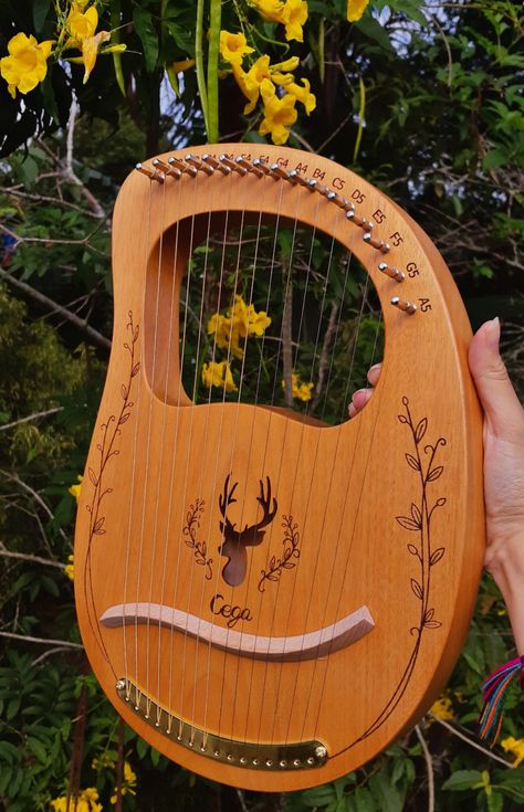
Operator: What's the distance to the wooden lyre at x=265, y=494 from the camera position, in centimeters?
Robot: I'd say 77.6 cm.
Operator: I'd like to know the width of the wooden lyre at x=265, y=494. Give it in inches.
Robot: roughly 9.7 in
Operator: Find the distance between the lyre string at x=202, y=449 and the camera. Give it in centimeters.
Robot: 80.4 cm, roughly.
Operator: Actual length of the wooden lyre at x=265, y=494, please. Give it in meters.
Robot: I'd say 0.401 m.
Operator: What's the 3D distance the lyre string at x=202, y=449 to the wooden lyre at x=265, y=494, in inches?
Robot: approx 2.2 in
